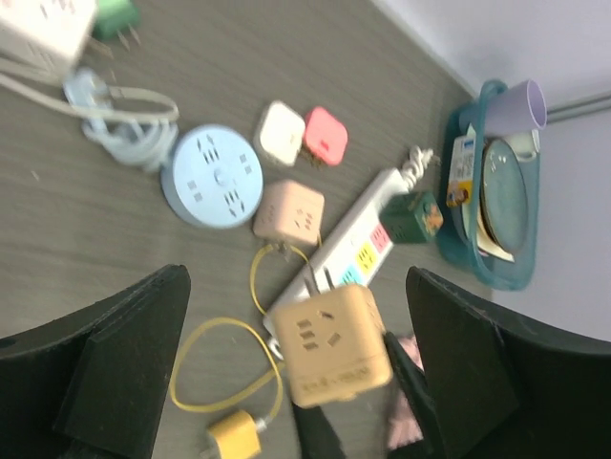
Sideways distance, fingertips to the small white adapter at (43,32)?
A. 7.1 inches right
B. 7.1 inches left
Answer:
B
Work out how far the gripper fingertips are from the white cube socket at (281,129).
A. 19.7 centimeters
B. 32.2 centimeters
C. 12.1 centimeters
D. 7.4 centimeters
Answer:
B
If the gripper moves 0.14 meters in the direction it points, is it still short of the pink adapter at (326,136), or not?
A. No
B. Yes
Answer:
B
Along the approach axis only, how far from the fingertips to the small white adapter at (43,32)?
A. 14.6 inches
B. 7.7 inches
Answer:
B
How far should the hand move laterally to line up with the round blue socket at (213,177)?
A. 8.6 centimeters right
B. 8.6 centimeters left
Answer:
B
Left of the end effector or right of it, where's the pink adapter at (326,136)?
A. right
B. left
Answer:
A
